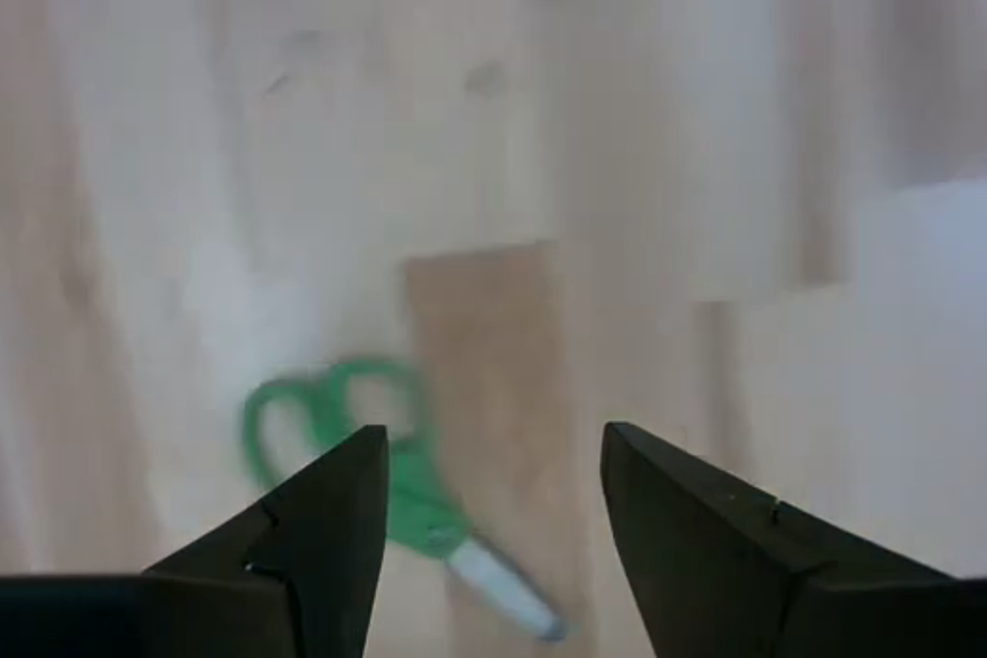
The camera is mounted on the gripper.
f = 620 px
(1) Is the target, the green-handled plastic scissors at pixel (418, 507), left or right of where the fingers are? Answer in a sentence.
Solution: To reach the green-handled plastic scissors at pixel (418, 507), the hand has to go left.
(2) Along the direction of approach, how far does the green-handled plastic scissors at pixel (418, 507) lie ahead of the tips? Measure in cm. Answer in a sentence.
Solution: The remaining forward travel before the fingers are even with the green-handled plastic scissors at pixel (418, 507) is 6.8 centimetres.
